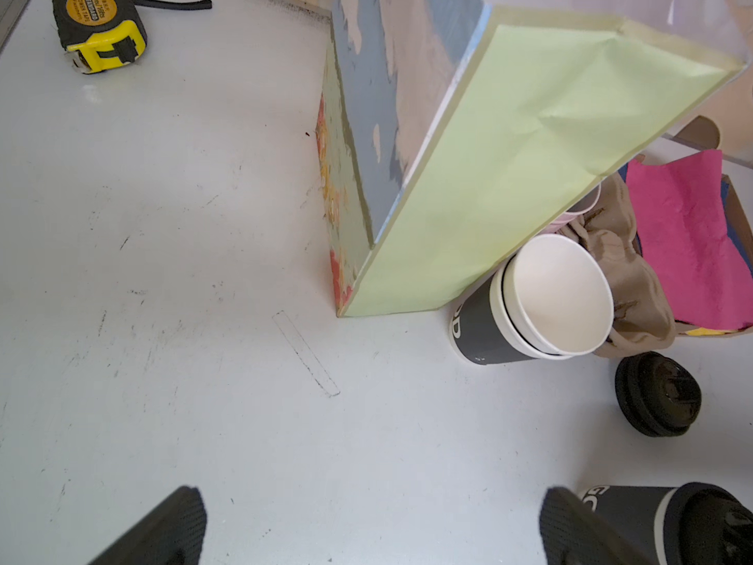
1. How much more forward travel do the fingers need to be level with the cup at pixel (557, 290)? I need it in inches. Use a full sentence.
To be level with the cup at pixel (557, 290), the gripper must still advance 7.2 in.
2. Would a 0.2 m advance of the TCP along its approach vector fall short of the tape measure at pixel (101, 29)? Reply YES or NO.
YES
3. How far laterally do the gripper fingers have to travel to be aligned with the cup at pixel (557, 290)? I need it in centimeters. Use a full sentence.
The sideways correction needed to align the end effector with the cup at pixel (557, 290) is 14.1 cm to the right.
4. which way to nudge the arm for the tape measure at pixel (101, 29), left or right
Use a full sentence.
The lateral correction needed for the tape measure at pixel (101, 29) is to the left.
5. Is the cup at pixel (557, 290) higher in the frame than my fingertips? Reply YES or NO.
YES.
